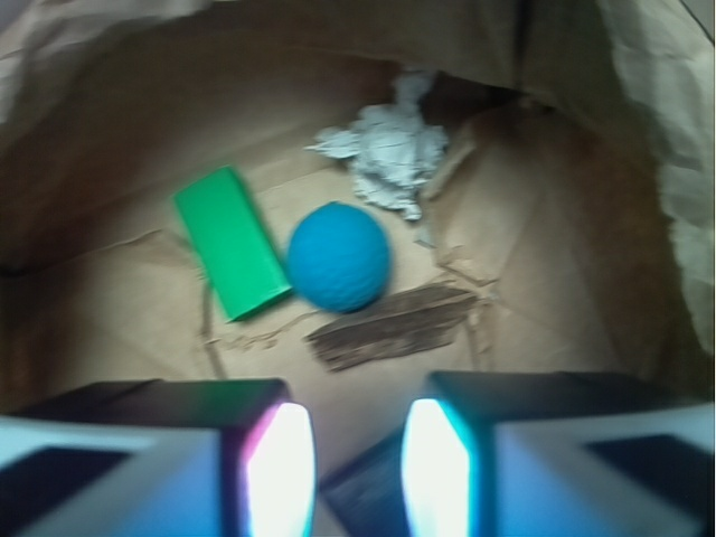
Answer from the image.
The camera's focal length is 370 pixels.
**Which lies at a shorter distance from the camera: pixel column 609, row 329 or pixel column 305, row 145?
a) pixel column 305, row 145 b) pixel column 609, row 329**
b) pixel column 609, row 329

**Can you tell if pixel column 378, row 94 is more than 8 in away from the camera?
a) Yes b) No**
b) No

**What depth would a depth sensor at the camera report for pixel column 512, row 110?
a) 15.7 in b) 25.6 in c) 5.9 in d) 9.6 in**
c) 5.9 in

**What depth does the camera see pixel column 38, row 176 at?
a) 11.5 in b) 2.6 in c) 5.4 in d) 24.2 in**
c) 5.4 in

